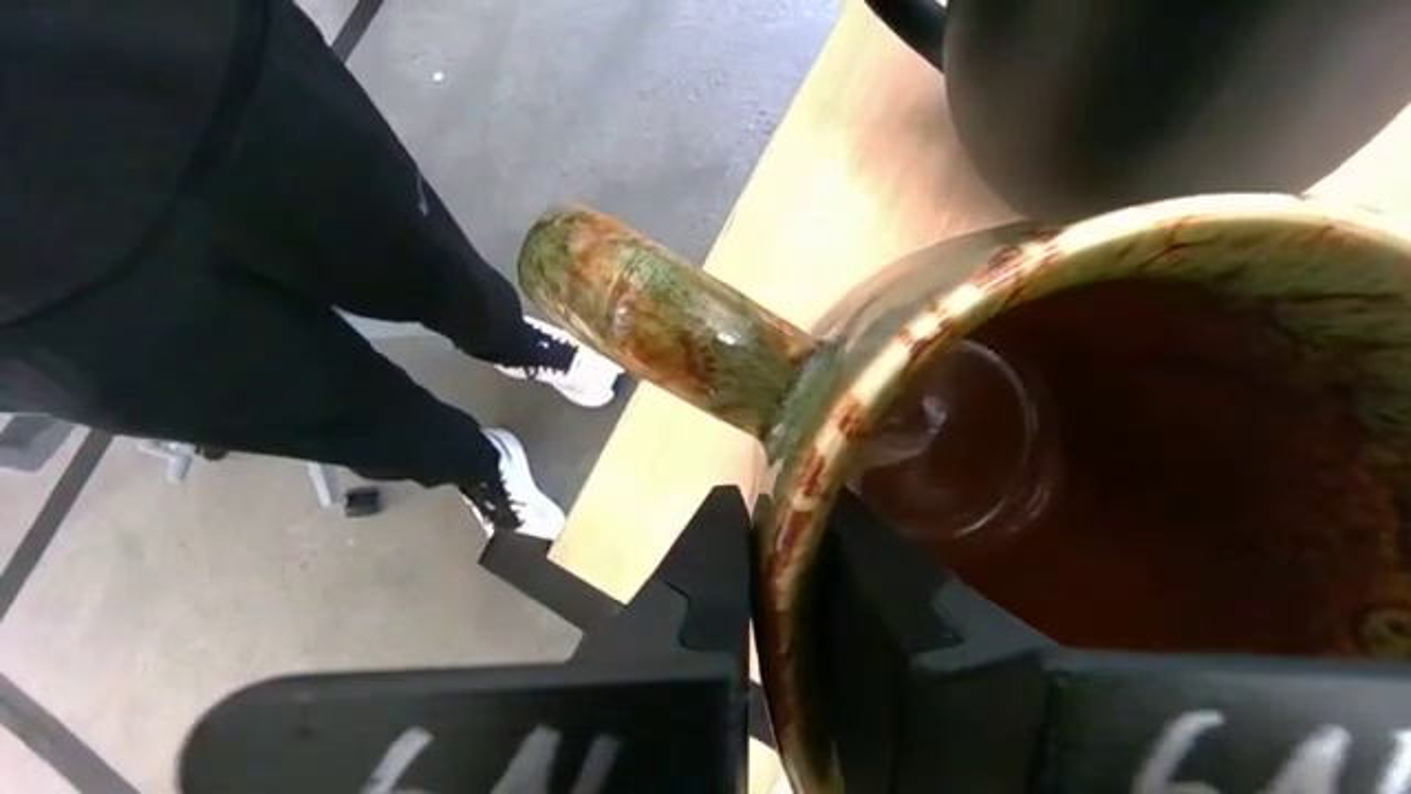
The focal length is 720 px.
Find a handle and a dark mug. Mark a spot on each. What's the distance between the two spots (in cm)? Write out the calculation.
Handle: pixel (693, 338), depth ≈ 10.3 cm
Dark mug: pixel (1134, 100), depth ≈ 14.1 cm
Difference in the image plane ≈ 10.0 cm
Depth difference = 14.1 - 10.3 = 3.8 cm
Straight-line distance = sqrt(difference in the image plane^2 + depth difference^2) = sqrt(10.0^2 + 3.8^2) = 10.7 cm
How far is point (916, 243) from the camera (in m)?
0.218
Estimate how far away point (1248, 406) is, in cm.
12.4
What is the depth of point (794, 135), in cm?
23.8
